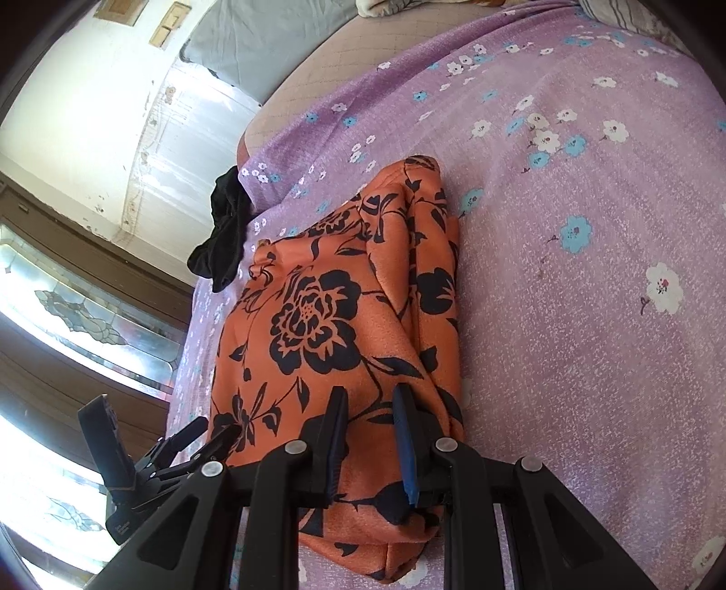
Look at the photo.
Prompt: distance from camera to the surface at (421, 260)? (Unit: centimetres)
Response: 14.7

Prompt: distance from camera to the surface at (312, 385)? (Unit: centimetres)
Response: 13.6

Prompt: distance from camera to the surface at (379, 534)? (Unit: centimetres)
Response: 8.1

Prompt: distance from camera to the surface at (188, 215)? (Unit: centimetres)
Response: 93.8

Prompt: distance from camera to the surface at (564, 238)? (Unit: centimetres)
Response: 11.2

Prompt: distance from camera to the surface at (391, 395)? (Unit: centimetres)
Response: 11.1

